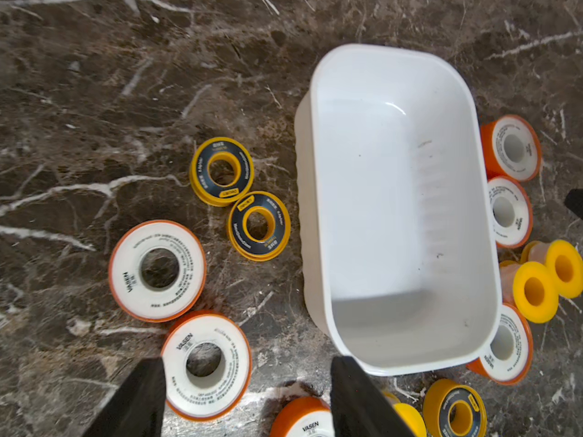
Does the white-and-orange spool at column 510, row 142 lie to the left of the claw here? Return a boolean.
false
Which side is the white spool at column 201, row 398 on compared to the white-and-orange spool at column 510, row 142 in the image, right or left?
left
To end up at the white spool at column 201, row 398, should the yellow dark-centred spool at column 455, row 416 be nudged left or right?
left
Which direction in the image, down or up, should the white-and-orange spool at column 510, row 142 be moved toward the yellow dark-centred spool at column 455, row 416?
down
